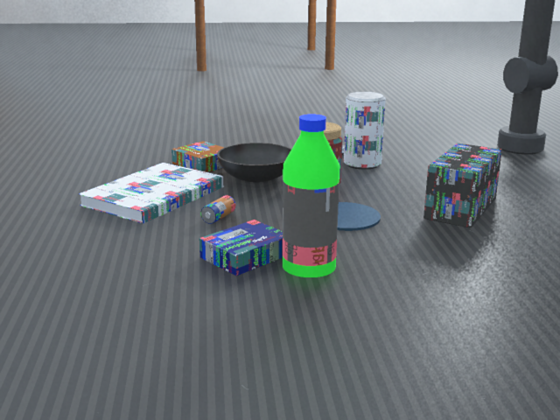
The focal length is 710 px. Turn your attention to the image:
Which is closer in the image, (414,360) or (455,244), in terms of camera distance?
(414,360)

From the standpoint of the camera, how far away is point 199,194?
1.072 m

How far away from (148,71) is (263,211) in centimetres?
117.0

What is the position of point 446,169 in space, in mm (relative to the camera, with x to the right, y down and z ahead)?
(226, -55, 960)

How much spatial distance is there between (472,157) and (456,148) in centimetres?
4.6

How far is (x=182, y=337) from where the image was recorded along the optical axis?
2.302 feet

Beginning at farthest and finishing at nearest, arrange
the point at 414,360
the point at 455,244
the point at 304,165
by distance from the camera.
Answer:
the point at 455,244 > the point at 304,165 > the point at 414,360

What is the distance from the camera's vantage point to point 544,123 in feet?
4.967

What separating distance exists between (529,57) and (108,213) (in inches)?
30.65

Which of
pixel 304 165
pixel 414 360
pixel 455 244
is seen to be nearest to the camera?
pixel 414 360

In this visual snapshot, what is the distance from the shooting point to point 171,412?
0.591 metres

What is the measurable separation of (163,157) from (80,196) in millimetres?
254

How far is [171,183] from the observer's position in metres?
1.079

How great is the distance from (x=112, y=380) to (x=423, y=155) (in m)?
0.815

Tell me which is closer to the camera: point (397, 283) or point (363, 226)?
point (397, 283)

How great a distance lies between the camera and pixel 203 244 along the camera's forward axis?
861 mm

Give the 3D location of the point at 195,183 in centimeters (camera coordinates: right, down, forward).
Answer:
(-12.9, -4.1, 108.0)

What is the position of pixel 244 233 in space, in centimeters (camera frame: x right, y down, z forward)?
(-4.4, 2.9, 87.9)

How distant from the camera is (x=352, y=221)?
977 millimetres

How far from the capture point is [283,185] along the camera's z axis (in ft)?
2.662

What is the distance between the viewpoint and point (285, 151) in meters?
1.190

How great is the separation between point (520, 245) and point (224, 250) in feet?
1.266
